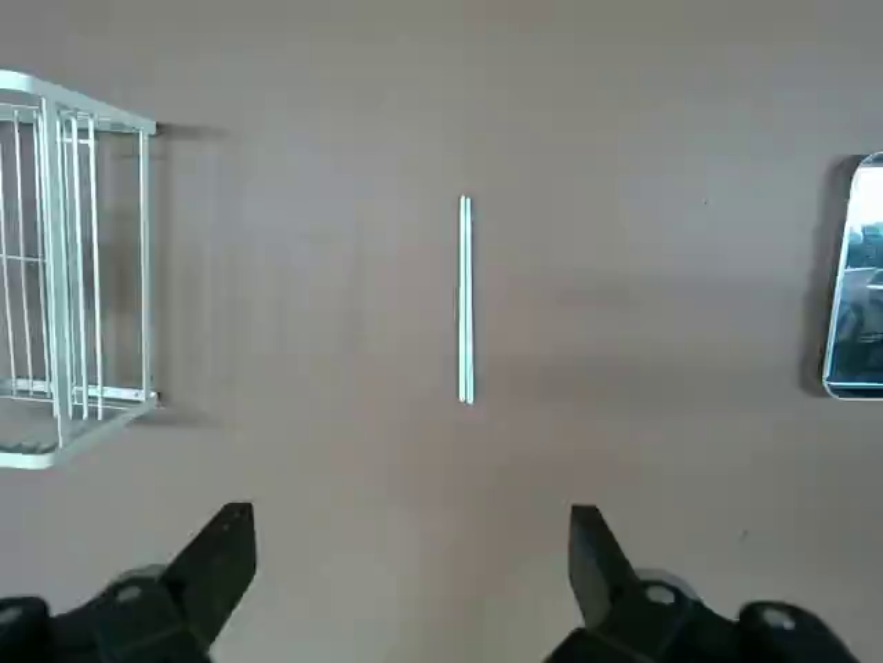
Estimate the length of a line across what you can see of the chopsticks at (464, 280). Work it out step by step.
True span ≈ 23.2 cm
Endpoints: (463, 195), (467, 403)
Span in the image = sqrt((467 - 463)^2 + (403 - 195)^2) = 208 px
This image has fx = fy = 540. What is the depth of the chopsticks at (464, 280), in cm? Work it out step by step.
Depth = focal length * true span / span in the image = 540 * 23.2 / 208 = 60.2 cm
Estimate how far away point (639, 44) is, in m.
0.545
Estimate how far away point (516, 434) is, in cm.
62.2
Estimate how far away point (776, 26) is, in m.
0.539
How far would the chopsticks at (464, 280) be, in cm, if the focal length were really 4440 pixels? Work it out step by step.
Depth = focal length * true span / span in the image = 4440 * 23.2 / 208 = 495.2 cm
